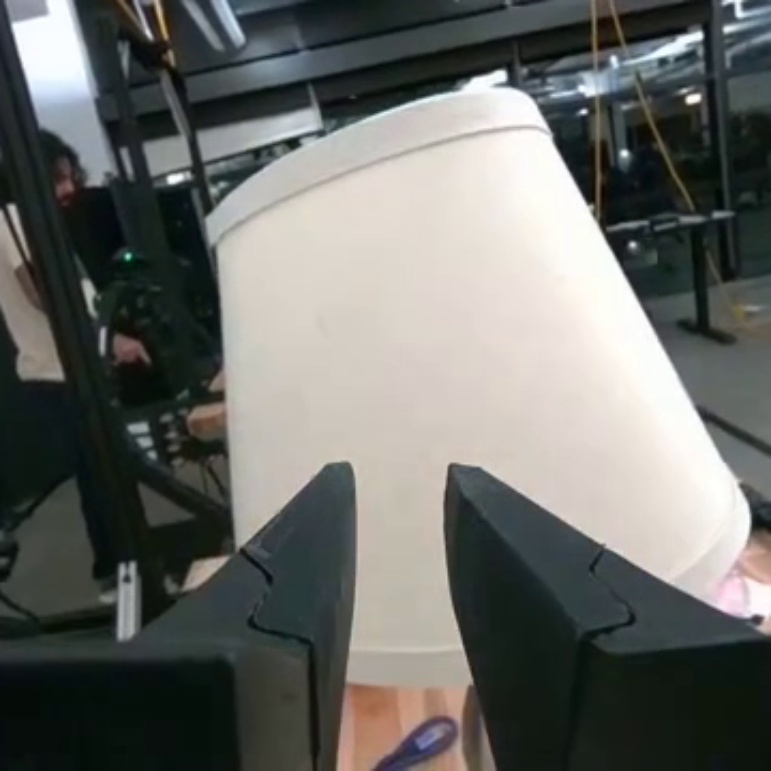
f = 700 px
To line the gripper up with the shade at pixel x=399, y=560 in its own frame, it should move 10 mm right and 97 mm down.
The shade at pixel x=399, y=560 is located 158 mm from the end effector's fingertips.
